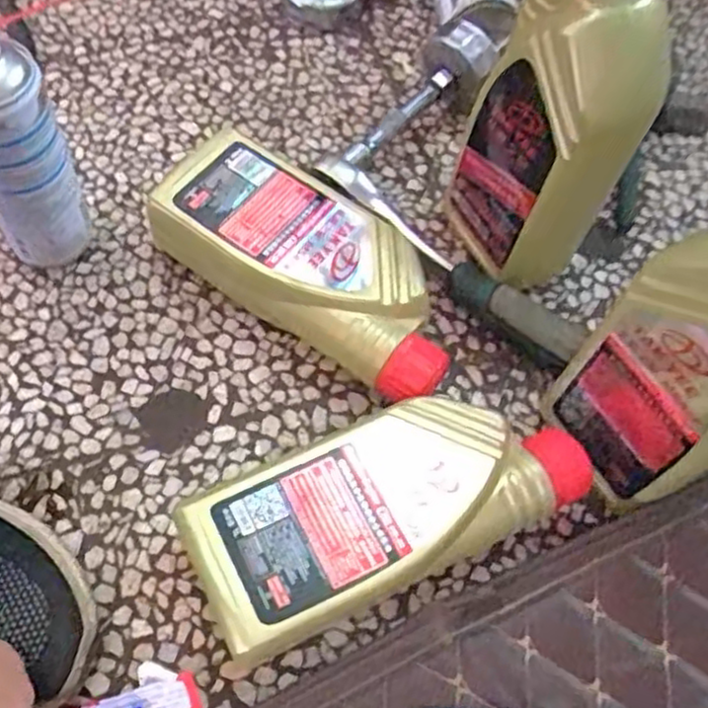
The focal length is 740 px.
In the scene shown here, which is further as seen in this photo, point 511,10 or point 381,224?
point 511,10

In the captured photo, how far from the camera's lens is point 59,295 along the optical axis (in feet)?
1.790

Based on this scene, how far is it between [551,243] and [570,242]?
0.060ft

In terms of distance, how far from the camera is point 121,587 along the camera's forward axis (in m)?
0.449

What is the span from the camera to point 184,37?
685 millimetres

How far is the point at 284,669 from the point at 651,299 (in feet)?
0.959

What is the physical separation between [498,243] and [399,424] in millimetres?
183

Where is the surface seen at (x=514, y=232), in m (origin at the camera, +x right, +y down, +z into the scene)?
(0.112, -0.085, 0.547)

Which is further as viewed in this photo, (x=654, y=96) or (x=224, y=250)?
(x=224, y=250)

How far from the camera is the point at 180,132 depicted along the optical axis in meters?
0.632

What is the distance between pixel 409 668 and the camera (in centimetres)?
42.8

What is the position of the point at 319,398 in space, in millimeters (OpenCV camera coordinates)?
(-26, 32, 527)

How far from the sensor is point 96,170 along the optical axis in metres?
0.606

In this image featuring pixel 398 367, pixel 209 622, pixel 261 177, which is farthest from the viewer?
pixel 261 177

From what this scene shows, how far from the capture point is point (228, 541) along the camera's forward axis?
16.08 inches

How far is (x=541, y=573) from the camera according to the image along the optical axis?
1.501 ft

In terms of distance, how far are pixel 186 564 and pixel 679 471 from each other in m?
0.300

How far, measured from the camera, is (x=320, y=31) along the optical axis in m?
0.703

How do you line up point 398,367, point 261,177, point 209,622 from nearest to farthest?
1. point 209,622
2. point 398,367
3. point 261,177

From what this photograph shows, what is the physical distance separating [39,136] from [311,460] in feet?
0.865

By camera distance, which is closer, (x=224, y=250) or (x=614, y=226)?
(x=224, y=250)

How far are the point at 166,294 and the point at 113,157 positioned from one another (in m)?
0.148

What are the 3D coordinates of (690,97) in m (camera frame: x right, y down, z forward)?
(0.295, -0.226, 0.709)
